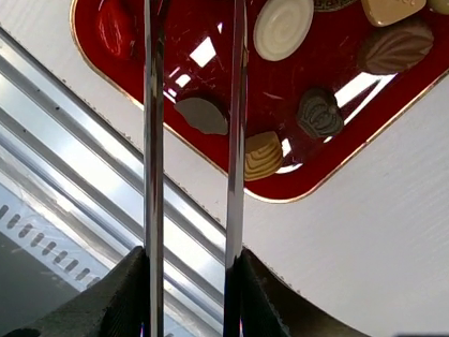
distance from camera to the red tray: 23 centimeters
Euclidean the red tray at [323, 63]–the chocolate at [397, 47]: 4 centimeters
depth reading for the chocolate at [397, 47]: 20 centimeters
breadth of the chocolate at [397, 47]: 2 centimeters
